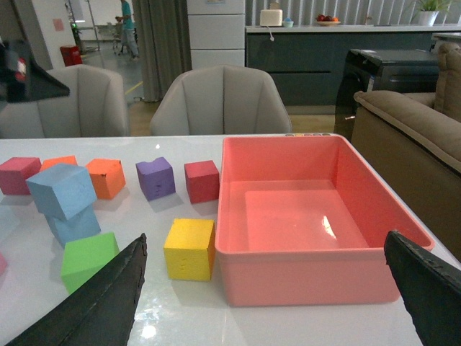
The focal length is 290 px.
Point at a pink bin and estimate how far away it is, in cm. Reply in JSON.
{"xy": [307, 215], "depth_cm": 52.8}
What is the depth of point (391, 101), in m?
1.481
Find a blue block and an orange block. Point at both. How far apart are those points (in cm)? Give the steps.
Blue block: pixel (61, 189), depth ≈ 40.4 cm
Orange block: pixel (106, 172), depth ≈ 55.9 cm
Offset across the image ≈ 2.6 cm
Depth offset = 55.9 - 40.4 = 15.5 cm
Total distance = √(offset across the image² + depth offset²) = √(2.6² + 15.5²) = 15.7 cm
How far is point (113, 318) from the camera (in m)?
0.077
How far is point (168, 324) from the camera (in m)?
0.353
